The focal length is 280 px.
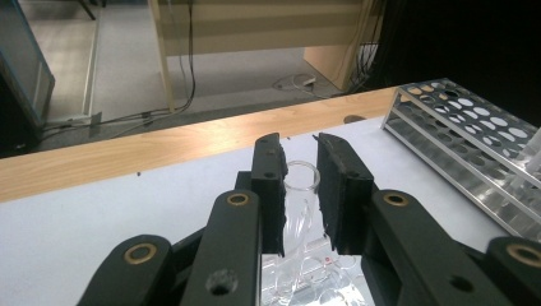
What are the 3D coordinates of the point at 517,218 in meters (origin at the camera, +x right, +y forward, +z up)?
(0.258, 0.285, -0.069)

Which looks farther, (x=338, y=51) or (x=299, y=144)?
(x=338, y=51)

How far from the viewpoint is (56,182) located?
0.32 metres

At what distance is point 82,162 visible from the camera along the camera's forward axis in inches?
13.79

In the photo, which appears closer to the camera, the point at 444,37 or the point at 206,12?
the point at 444,37

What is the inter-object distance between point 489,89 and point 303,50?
1678mm

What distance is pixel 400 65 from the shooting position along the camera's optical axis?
1387mm

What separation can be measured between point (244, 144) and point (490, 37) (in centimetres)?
108.7

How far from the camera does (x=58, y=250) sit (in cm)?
24.1

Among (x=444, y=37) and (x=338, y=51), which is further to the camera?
(x=338, y=51)

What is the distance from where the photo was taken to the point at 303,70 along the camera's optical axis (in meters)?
2.17

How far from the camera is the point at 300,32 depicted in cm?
156.9

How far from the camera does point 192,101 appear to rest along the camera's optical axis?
1692 mm

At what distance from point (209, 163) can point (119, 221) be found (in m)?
0.12

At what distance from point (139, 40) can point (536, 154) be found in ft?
8.87

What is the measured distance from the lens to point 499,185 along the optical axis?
29.2 cm

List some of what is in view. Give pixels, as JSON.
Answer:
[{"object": "clear glass tube", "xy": [297, 196]}]

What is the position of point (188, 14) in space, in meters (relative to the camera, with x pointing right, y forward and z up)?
(-0.369, 1.256, 0.630)
